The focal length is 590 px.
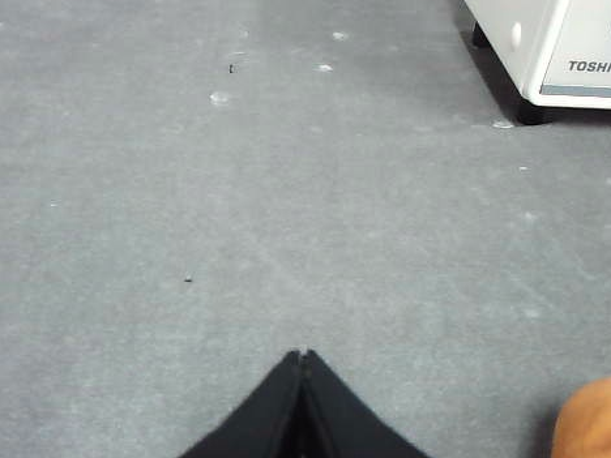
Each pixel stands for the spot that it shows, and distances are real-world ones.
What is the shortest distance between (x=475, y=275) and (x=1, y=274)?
0.782ft

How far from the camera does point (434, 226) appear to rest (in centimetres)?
34.1

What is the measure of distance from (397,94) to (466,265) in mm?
199

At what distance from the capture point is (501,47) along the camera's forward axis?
1.489ft

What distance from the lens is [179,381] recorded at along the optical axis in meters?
0.248

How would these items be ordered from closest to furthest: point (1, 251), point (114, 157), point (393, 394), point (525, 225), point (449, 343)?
point (393, 394)
point (449, 343)
point (1, 251)
point (525, 225)
point (114, 157)

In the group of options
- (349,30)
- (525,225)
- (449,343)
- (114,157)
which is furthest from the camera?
(349,30)

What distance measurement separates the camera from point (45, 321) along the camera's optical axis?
26.8 cm

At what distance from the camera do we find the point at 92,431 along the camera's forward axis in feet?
0.748

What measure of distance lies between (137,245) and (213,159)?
0.092 m

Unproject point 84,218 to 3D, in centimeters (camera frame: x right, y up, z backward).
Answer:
(-12.2, 0.6, -32.6)

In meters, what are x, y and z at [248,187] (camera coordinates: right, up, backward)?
(-0.034, 0.025, -0.360)

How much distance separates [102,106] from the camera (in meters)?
0.425

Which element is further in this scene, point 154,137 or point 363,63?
point 363,63

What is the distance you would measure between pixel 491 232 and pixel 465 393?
4.60 inches

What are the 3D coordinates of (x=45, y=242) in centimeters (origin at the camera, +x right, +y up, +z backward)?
(-13.6, -0.7, -31.0)

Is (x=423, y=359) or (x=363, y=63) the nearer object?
(x=423, y=359)

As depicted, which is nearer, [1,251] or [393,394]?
[393,394]

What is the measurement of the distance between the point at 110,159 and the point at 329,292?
17.3cm

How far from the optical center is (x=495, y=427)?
24.0cm

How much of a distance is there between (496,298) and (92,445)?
7.82 inches

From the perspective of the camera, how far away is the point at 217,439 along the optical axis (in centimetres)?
9.0

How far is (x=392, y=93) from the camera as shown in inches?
18.56
